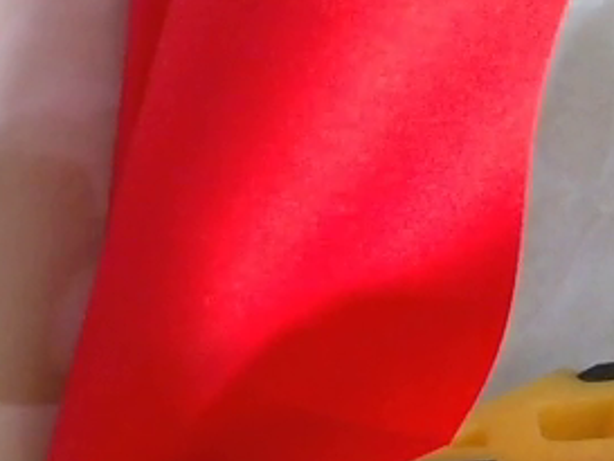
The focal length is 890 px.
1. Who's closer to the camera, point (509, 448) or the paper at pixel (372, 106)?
the paper at pixel (372, 106)
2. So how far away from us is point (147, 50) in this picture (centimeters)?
7.7 cm
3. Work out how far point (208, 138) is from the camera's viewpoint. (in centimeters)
7.9 cm
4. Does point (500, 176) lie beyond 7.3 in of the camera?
no
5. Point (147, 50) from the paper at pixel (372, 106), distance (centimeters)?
2.2 cm
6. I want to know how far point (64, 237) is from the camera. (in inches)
3.1 in
